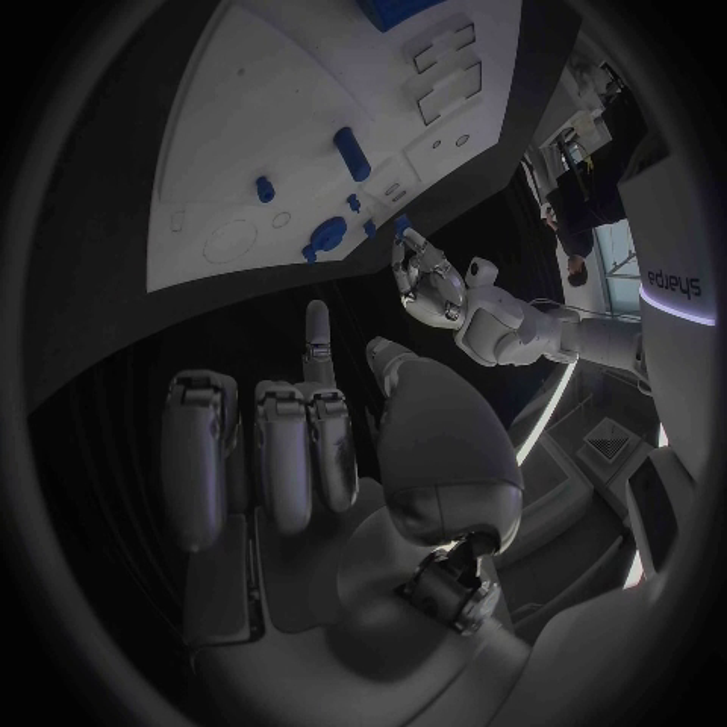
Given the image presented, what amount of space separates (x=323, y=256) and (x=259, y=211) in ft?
0.73

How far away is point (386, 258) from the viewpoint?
0.71 meters

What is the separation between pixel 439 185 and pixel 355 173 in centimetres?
32.1

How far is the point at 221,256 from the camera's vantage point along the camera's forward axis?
192 mm

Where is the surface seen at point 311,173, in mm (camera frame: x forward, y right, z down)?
(154, -44, -140)

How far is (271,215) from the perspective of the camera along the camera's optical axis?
18.9 centimetres

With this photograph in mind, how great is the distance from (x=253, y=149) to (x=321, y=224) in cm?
17.5

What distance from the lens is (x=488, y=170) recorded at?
1.131 feet

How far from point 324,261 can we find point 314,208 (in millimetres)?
195

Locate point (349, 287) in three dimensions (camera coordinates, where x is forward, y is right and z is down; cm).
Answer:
(98.0, -5.0, -30.1)

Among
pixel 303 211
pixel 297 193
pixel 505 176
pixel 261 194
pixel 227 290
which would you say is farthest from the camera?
pixel 505 176

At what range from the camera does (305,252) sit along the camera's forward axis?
30.1cm

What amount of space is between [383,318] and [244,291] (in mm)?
795

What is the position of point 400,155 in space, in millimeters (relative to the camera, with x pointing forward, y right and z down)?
(203, 52, -210)

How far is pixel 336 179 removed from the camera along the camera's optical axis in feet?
0.62

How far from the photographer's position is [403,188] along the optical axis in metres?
0.29

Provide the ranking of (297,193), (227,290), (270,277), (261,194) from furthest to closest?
(270,277) → (227,290) → (297,193) → (261,194)

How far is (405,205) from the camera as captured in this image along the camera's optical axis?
1.168 ft

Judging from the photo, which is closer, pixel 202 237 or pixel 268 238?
pixel 202 237

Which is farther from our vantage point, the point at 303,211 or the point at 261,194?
the point at 303,211

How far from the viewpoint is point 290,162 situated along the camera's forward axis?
5.05 inches

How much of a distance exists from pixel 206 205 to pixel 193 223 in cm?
2.0

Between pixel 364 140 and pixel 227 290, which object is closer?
pixel 364 140
